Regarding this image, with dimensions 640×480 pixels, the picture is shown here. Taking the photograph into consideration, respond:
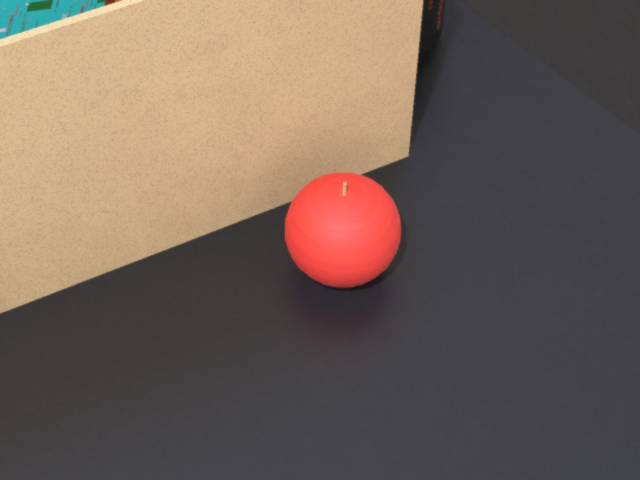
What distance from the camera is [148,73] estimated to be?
80.9 cm

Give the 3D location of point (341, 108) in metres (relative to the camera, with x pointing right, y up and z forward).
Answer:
(0.015, 0.089, 0.919)

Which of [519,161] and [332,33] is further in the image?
[519,161]

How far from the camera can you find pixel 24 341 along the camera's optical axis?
2.898 ft

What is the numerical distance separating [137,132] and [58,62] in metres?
0.086

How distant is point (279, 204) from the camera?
3.153 ft

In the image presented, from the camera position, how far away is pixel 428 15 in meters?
1.032

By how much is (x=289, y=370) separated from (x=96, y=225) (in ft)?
0.516

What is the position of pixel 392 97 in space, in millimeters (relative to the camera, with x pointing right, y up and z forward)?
(50, 99, 938)

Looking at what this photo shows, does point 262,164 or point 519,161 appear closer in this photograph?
point 262,164

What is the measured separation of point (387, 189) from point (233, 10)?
0.219 meters

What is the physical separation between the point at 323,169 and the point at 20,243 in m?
0.222

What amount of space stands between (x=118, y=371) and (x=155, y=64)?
20.2 centimetres

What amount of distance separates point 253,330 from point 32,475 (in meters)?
0.171

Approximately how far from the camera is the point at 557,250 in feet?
3.083

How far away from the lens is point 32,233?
2.816 feet

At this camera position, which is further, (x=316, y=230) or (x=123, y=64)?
(x=316, y=230)

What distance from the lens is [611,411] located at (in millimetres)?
856

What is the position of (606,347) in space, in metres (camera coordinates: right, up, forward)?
(0.188, -0.070, 0.887)

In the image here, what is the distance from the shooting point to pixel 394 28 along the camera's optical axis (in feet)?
2.914

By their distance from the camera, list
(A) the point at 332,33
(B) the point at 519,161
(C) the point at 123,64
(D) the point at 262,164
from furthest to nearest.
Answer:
(B) the point at 519,161 → (D) the point at 262,164 → (A) the point at 332,33 → (C) the point at 123,64

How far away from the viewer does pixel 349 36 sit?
34.34 inches

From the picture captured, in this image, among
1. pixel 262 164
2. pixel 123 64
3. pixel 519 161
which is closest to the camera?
pixel 123 64
